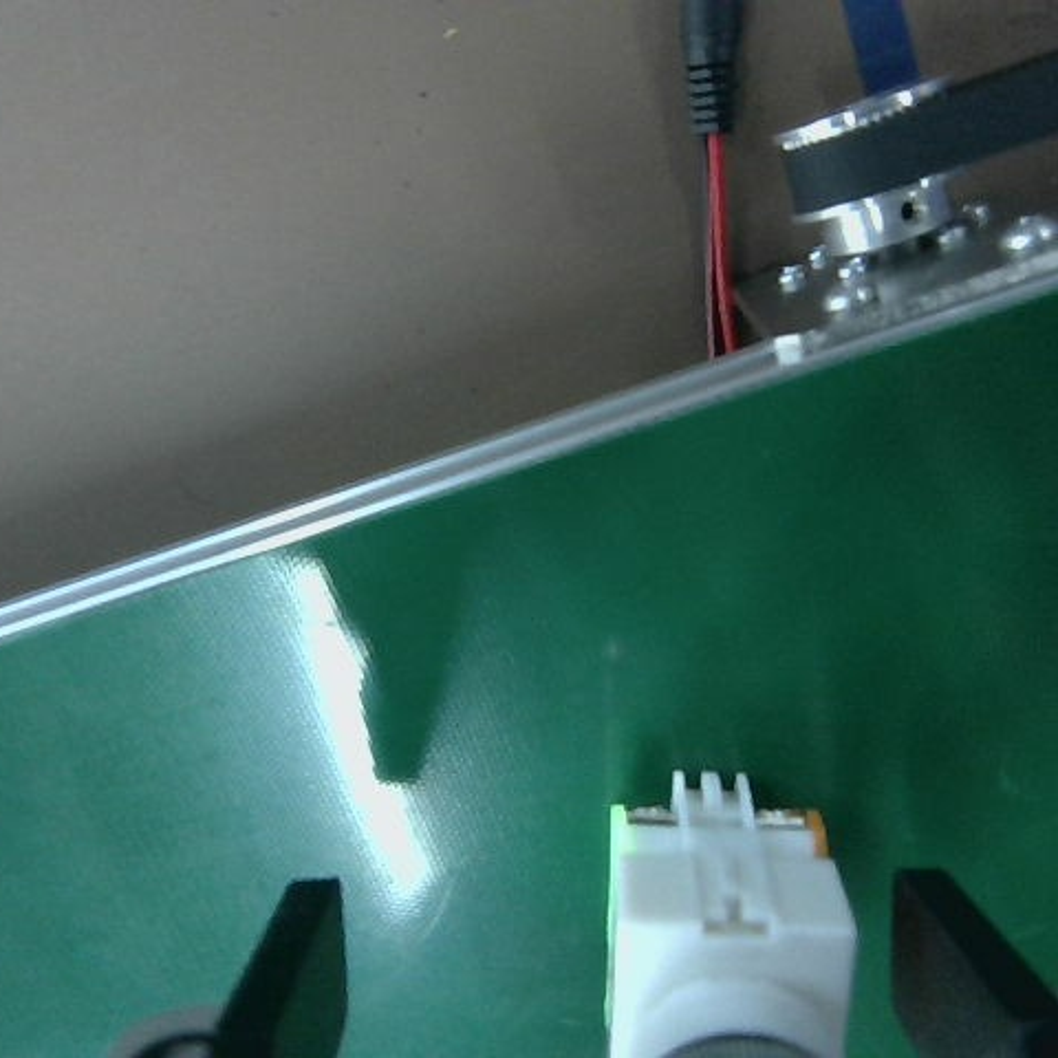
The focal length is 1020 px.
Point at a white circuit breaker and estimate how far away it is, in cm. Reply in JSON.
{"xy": [730, 909], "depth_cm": 14.5}
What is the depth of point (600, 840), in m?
0.17
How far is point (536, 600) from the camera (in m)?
0.15
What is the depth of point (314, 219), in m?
0.20
